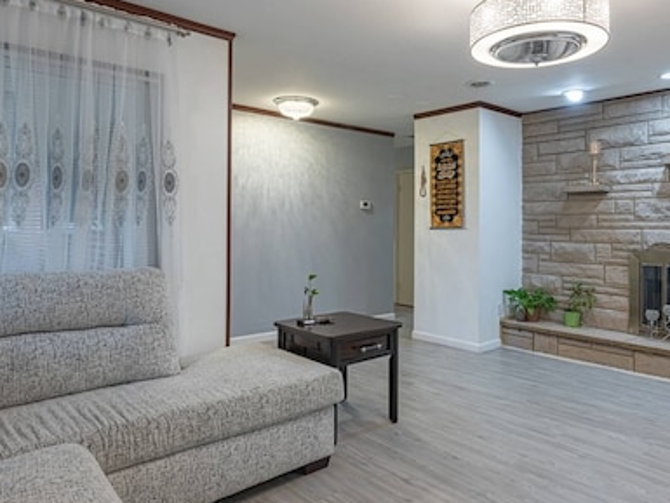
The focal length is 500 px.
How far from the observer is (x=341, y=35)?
3.04 meters

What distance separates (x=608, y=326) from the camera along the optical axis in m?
4.55

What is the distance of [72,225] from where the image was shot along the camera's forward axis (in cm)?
260

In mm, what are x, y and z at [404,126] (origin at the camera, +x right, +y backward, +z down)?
(857, -5942, -1524)

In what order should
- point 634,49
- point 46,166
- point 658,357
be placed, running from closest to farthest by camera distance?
point 46,166, point 634,49, point 658,357

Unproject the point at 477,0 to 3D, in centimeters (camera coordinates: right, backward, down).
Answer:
(74, -248, -130)

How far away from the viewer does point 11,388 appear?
216cm

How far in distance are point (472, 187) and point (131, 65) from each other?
3.19m

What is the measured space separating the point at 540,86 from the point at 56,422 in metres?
4.00

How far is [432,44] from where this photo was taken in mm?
3149

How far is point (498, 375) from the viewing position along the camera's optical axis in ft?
13.5

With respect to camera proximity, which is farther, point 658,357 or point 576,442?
point 658,357

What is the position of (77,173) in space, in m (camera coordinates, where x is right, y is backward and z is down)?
(-1.28, -2.61, -0.40)

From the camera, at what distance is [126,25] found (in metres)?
2.71

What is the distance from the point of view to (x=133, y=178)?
9.05 ft

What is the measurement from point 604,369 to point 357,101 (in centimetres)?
326

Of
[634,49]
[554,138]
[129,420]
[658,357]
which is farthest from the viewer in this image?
[554,138]

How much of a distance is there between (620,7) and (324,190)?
3.78 meters

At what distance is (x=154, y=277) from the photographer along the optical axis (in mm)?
2681

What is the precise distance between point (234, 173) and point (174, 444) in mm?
3513

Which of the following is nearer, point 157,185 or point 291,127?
point 157,185

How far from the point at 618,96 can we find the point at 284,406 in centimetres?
405

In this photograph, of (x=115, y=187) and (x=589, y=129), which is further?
(x=589, y=129)
